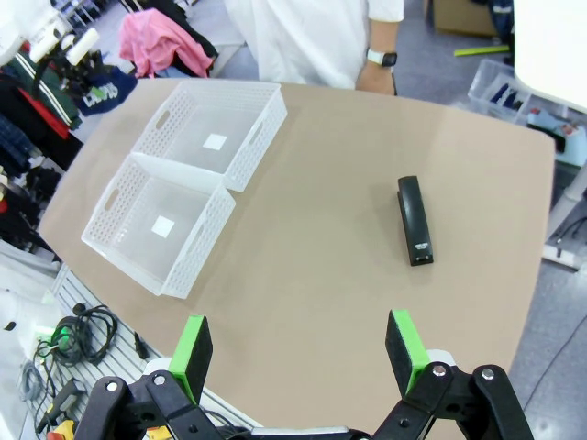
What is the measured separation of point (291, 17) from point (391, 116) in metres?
0.302

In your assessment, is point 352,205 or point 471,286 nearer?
point 471,286

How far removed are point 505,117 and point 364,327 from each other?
1.564 m

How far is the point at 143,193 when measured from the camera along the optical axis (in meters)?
0.688

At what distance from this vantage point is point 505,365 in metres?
0.341

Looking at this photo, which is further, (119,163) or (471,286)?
(119,163)

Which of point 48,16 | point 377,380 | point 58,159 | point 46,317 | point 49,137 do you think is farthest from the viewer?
point 58,159

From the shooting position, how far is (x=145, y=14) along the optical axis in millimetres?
1815

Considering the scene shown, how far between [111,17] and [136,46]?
12.807 feet

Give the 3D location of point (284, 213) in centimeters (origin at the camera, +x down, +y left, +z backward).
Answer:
(-2.2, 1.5, -54.7)

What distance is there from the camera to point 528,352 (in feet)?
3.372

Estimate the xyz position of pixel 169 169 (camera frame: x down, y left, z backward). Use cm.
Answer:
(-11.2, 24.3, -61.2)

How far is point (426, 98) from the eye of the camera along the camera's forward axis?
165.4 cm

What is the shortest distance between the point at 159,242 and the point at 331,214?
0.339 metres

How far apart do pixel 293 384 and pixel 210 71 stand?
2.583 metres

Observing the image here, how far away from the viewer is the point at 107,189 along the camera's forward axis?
2.056 ft

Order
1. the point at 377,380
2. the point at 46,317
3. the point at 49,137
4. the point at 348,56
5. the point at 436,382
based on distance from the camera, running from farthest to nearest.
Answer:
the point at 49,137
the point at 46,317
the point at 348,56
the point at 377,380
the point at 436,382

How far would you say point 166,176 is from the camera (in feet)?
2.155

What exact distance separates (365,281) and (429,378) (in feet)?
1.226

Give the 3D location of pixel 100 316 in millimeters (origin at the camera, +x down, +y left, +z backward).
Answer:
(239, 513, -758)

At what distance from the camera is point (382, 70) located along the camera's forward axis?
64.5 cm

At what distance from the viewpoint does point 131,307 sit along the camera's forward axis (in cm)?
57.5

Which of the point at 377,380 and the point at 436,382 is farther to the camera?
the point at 377,380
